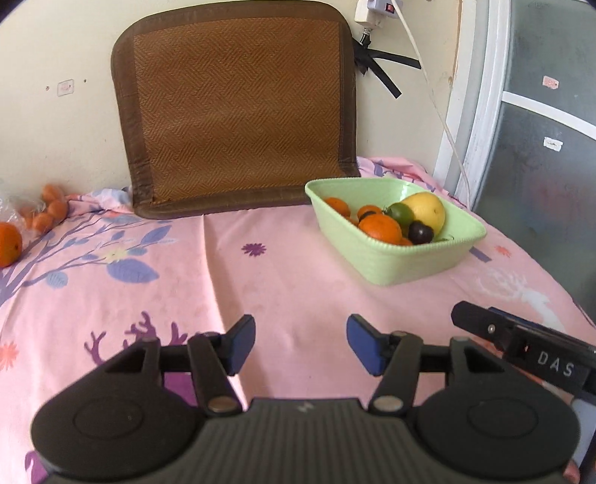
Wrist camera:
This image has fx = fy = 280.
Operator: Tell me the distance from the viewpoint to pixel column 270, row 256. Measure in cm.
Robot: 28.1 centimeters
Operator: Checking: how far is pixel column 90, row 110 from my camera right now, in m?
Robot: 0.313 meters
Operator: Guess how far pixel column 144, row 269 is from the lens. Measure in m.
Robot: 0.247 meters
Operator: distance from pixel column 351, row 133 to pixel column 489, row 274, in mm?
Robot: 325 millimeters
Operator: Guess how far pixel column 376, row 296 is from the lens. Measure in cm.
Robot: 23.6 centimeters
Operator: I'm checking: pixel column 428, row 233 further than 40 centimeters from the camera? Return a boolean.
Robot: false
